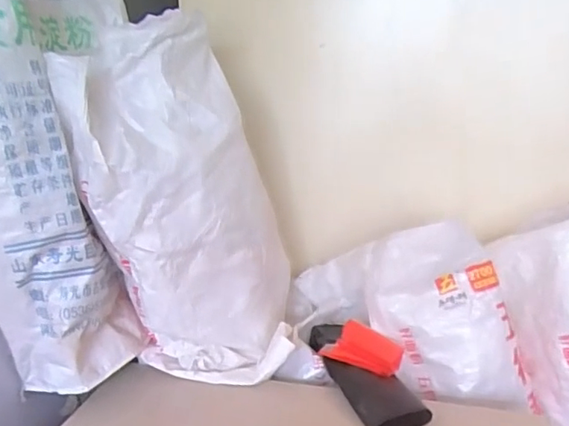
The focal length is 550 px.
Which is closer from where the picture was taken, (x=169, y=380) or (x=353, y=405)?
(x=353, y=405)

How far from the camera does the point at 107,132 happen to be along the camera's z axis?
3.006 feet

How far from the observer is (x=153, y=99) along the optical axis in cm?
94.9

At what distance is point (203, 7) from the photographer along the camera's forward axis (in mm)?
1237

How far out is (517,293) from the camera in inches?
43.96

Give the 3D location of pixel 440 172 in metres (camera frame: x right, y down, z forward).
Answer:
(0.374, -0.098, 1.352)

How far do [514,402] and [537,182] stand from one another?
551 mm

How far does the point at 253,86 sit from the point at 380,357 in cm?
67.5

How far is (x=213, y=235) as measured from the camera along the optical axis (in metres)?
0.993

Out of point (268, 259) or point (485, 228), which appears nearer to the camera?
point (268, 259)

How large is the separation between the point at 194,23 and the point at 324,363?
2.221 ft

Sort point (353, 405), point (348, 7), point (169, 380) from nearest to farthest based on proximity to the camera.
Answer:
point (353, 405)
point (169, 380)
point (348, 7)

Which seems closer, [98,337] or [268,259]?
[98,337]

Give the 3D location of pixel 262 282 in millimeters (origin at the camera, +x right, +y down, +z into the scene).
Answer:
(-45, 137, 1073)

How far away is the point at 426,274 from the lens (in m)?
1.015

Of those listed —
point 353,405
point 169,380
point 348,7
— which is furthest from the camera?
point 348,7

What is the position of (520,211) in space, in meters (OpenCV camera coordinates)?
(0.558, -0.004, 1.343)

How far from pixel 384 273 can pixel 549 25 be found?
696 mm

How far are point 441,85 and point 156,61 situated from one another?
697 millimetres

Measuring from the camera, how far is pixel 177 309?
0.990m

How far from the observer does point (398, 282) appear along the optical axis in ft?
3.376

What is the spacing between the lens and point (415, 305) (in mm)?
1018

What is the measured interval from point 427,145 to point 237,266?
59.6cm
